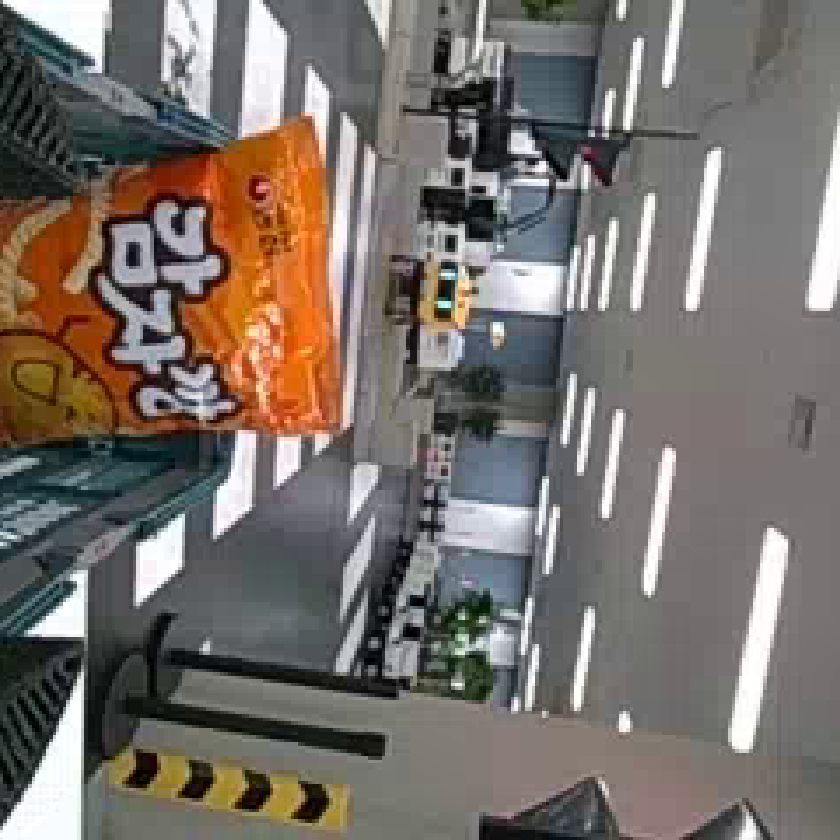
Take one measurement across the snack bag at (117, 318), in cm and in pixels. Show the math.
Physical size ≈ 13.0 cm
Edges: (103, 179), (129, 430)
Size in pixels = sqrt((129 - 103)^2 + (430 - 179)^2) = 252 px
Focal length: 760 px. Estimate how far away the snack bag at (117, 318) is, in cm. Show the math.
Depth = focal length * physical size / size in pixels = 760 * 13.0 / 252 = 39.2 cm
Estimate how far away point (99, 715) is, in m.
2.361
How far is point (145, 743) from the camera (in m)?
2.539
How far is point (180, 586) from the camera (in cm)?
293.4
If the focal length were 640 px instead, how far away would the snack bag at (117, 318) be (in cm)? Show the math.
Depth = focal length * physical size / size in pixels = 640 * 13.0 / 252 = 33.0 cm
